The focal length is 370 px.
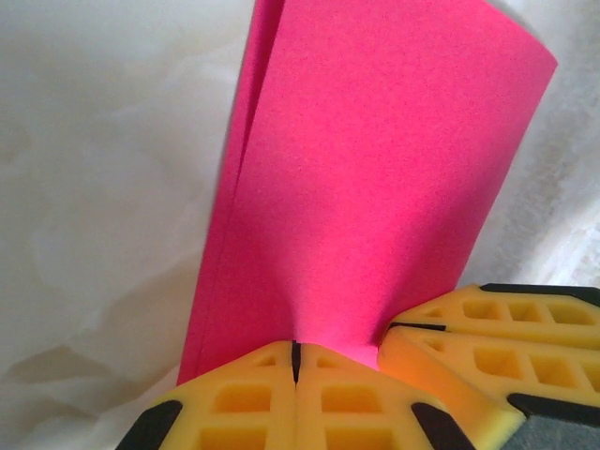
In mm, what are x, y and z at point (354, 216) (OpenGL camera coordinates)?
(15, 3, -92)

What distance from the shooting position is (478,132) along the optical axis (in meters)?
0.106

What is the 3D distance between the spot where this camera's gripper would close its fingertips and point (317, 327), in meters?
0.011

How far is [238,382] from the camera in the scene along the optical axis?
0.233 feet

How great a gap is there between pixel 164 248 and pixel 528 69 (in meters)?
0.112

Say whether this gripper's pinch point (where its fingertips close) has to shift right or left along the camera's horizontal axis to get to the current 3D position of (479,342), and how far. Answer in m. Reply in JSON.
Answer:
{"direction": "right", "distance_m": 0.049}

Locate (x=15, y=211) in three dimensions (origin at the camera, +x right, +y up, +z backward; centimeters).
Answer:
(-3.9, 0.2, -5.1)

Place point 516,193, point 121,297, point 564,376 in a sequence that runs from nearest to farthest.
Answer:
point 121,297 < point 564,376 < point 516,193

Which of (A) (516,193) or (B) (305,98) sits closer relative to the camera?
(B) (305,98)

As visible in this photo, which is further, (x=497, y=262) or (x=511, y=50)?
(x=497, y=262)

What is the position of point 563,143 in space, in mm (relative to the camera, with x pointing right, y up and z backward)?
(103, 32, -139)

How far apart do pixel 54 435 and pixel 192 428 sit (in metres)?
0.033

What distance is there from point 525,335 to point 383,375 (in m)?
0.053

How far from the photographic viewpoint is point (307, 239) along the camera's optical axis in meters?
0.085

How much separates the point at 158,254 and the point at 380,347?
0.078 meters

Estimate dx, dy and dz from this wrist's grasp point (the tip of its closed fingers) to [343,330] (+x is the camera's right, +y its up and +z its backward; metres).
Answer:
(0.014, 0.005, -0.013)

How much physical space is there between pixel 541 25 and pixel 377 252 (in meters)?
0.077

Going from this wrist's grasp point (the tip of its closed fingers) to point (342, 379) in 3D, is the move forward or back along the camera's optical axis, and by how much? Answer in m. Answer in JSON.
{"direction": "back", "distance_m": 0.022}

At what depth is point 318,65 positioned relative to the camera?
6.9 cm

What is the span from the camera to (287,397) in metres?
0.065

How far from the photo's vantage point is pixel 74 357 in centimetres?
6.5

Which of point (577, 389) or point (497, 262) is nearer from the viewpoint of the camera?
point (577, 389)

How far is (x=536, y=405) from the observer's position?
7.8 cm

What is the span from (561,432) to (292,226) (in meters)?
0.070

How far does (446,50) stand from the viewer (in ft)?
0.283

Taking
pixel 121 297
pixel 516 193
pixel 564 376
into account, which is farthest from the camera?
pixel 516 193

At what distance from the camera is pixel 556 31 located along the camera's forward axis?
0.106 meters
